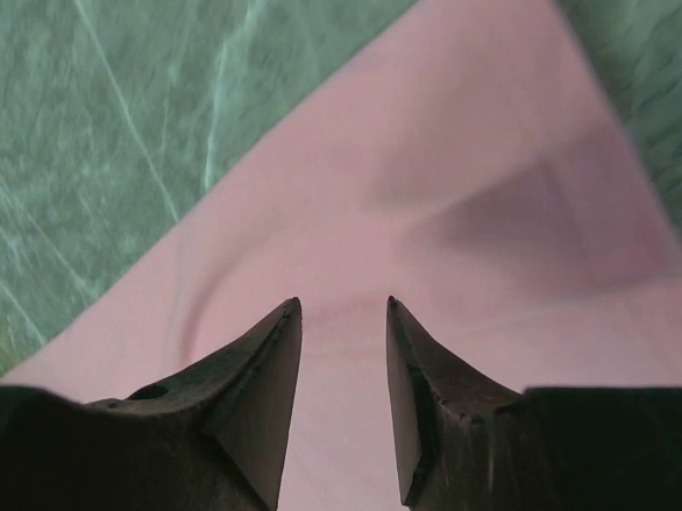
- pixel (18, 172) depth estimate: 31 cm
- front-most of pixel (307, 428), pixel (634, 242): pixel (634, 242)
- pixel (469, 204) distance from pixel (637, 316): 7 cm
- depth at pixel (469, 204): 16 cm
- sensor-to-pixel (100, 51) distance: 23 cm
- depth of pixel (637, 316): 15 cm
